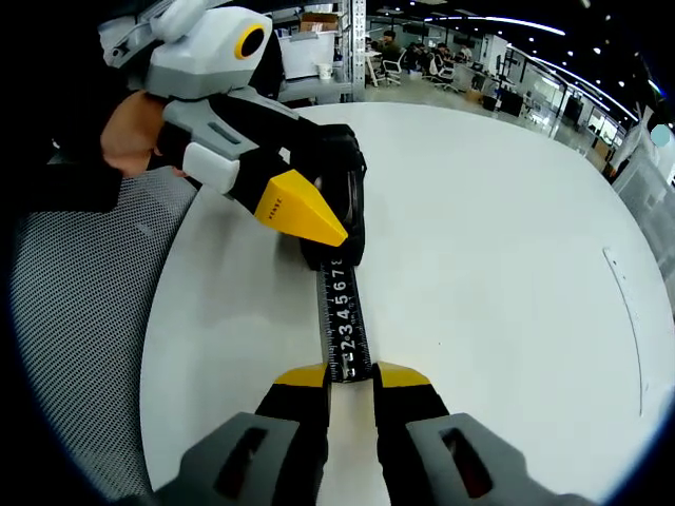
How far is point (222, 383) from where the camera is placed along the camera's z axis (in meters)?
0.12

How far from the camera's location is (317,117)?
1.163ft

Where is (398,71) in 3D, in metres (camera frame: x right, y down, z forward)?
(0.988, -3.558, 3.049)

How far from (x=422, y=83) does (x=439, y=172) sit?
469.4 cm

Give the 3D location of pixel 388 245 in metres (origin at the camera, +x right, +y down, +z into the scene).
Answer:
(0.035, -0.011, 0.180)

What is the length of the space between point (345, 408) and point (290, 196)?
0.12m

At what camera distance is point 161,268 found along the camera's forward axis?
0.638 feet

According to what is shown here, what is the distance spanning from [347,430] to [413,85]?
4.64 m

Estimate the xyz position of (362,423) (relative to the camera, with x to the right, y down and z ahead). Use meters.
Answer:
(0.010, 0.098, 0.106)

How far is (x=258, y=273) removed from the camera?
16.8cm

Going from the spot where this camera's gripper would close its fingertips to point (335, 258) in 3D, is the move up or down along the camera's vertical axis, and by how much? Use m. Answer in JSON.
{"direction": "up", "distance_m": 0.062}

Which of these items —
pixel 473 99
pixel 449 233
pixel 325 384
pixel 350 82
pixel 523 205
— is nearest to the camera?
pixel 325 384

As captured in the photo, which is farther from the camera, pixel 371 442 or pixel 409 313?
pixel 409 313

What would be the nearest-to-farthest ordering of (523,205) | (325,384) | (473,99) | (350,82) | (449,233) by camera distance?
(325,384) → (449,233) → (523,205) → (350,82) → (473,99)

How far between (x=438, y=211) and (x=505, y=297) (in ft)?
0.34

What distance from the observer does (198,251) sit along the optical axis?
183 mm

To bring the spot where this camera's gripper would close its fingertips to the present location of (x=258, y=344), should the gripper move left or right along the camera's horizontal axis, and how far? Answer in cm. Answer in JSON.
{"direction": "left", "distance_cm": 6.3}

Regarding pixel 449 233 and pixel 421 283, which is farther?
pixel 449 233

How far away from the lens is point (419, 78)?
3.35 metres

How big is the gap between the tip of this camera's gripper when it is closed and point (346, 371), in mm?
16

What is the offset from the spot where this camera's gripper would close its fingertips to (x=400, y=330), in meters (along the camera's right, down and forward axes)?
(0.032, -0.014, 0.015)

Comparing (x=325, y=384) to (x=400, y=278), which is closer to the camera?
(x=325, y=384)

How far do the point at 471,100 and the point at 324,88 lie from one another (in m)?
3.83

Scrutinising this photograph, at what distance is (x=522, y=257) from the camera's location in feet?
0.56

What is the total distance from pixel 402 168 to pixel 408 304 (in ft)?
0.56

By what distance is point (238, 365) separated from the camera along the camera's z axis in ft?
0.41

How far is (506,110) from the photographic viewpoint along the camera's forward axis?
2644mm
